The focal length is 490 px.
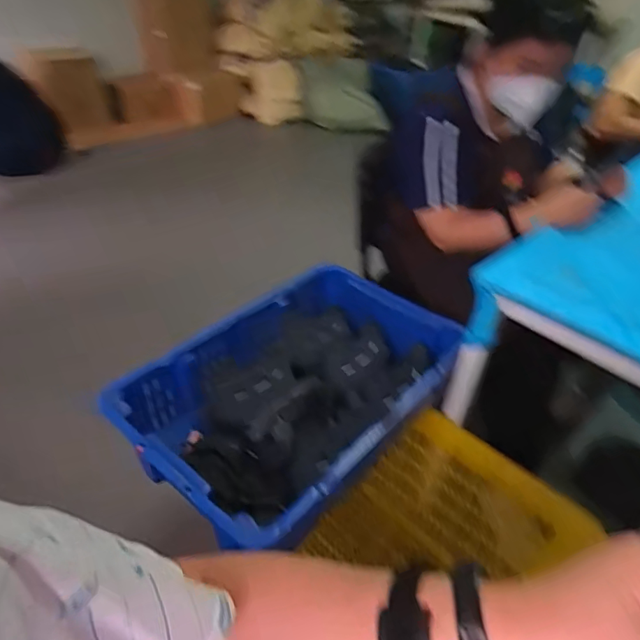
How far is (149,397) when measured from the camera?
100.3cm

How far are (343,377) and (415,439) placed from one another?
274 mm

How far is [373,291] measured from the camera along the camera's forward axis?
1213mm

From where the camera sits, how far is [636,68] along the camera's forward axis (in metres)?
1.789

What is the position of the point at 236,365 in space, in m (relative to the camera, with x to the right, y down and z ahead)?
(-0.182, 0.100, 1.074)

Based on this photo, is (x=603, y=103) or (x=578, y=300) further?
(x=603, y=103)

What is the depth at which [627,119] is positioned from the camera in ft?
5.918

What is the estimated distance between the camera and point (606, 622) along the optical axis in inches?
10.13

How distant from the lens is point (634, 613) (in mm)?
254

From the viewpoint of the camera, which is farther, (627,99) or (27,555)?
(627,99)

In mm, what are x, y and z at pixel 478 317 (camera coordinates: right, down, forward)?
(301, -4, 932)

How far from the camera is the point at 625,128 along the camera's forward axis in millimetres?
1793

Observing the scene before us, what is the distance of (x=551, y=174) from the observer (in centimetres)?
136.7

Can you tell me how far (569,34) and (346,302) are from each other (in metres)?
0.733

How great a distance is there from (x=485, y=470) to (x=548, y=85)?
0.853m

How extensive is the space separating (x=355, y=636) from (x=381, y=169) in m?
1.198

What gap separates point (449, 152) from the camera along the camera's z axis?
1148mm

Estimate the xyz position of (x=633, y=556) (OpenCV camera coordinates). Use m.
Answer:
(0.172, 0.130, 0.270)

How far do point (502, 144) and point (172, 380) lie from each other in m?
0.934

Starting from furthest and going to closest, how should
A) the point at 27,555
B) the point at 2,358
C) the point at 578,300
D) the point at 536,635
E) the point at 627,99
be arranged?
the point at 2,358
the point at 627,99
the point at 578,300
the point at 536,635
the point at 27,555

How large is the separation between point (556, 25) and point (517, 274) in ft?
1.736

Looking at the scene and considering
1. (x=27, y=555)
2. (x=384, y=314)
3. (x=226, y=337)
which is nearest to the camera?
(x=27, y=555)

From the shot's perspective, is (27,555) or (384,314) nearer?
(27,555)
